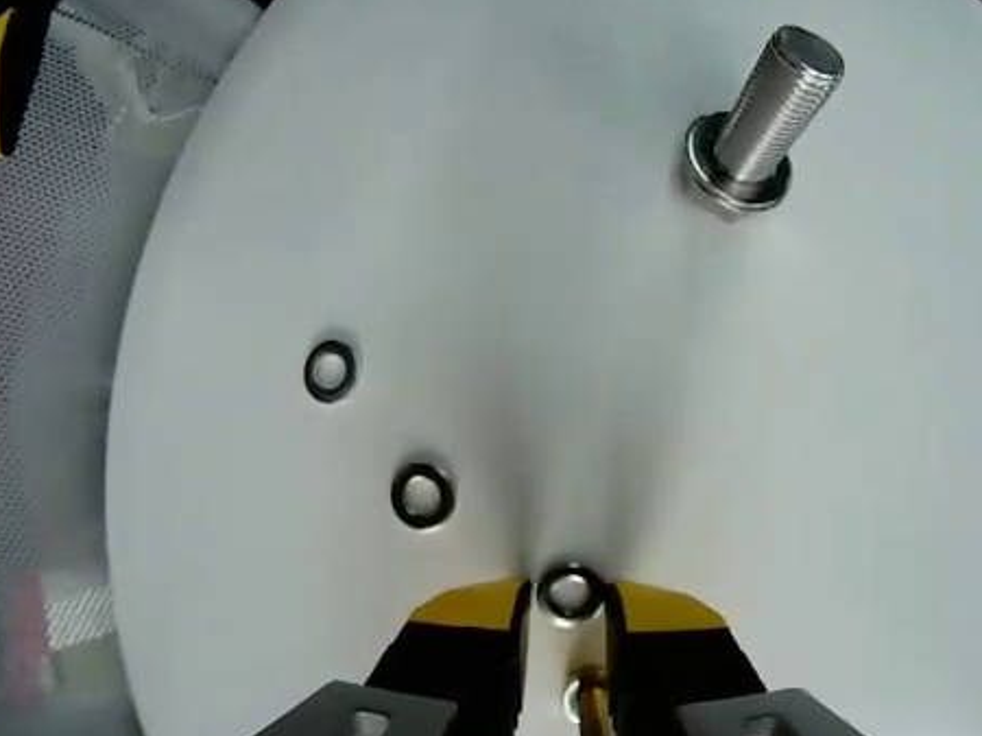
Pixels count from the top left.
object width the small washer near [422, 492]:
0.02 m.
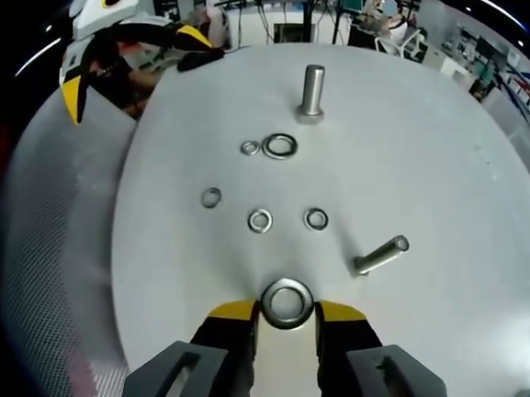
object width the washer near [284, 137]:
0.03 m.
